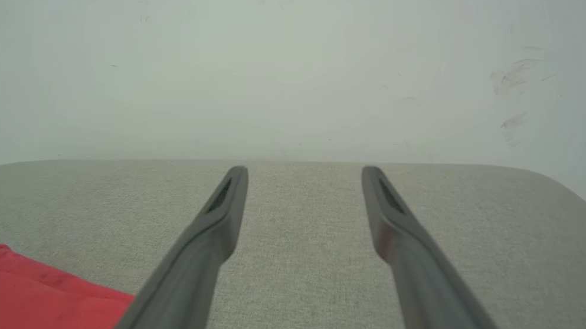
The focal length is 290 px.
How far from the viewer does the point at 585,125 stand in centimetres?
52.8

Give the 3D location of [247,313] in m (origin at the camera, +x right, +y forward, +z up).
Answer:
(-0.037, 0.236, -0.122)

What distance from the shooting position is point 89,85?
2.236ft

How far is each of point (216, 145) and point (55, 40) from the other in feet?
1.420

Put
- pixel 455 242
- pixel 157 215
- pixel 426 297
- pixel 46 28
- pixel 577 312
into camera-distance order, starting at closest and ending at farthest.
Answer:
pixel 426 297, pixel 577 312, pixel 455 242, pixel 157 215, pixel 46 28

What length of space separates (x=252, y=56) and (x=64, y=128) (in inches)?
21.81

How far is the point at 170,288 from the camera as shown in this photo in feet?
0.209

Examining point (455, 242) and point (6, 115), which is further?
point (6, 115)

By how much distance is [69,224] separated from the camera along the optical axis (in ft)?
1.188

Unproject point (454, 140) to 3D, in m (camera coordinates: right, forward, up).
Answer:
(0.338, 0.587, 0.051)

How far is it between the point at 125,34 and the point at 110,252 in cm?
50.6

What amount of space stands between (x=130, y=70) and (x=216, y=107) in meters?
0.209

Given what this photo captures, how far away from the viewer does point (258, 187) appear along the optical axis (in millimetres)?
413

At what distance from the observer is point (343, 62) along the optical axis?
56.1 cm

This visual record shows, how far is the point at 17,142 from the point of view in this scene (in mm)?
803

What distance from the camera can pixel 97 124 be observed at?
72.5 cm

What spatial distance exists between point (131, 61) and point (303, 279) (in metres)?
0.620

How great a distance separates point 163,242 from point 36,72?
0.684 metres

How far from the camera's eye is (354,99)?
0.589 m

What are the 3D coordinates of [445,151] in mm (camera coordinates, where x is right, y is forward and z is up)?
(326, 601, 27)

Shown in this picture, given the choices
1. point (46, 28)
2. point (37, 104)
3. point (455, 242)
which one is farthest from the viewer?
point (37, 104)

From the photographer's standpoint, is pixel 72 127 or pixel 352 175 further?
pixel 72 127
